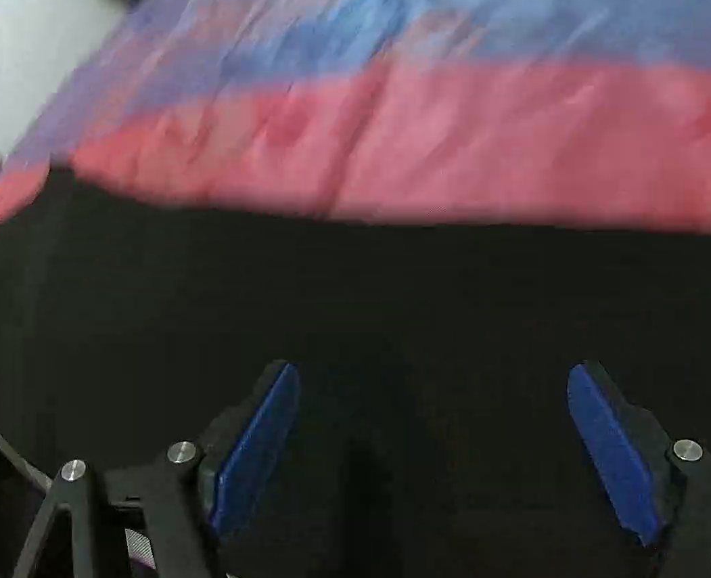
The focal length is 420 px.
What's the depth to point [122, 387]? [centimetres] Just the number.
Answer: 20.0
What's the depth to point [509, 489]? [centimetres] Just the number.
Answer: 12.7
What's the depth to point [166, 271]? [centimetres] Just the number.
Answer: 22.9
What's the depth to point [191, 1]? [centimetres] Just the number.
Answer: 64.8
